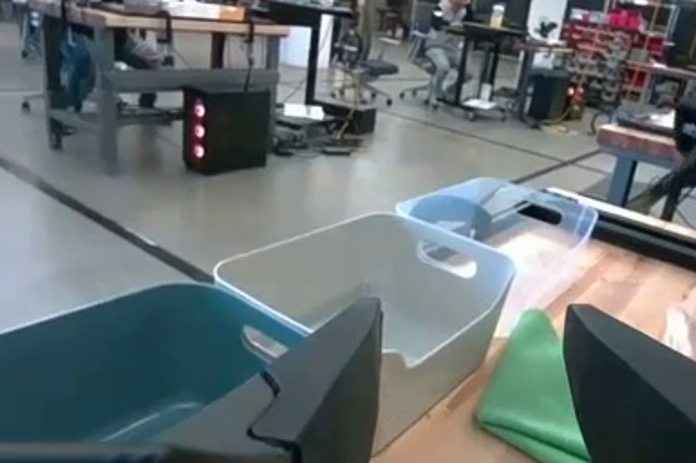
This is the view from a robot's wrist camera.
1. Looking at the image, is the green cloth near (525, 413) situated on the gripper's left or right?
right
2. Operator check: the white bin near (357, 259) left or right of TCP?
left
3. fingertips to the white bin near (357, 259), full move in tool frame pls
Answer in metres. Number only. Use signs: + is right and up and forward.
(-0.067, -0.132, 0.361)
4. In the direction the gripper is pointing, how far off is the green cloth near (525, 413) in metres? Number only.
0.226
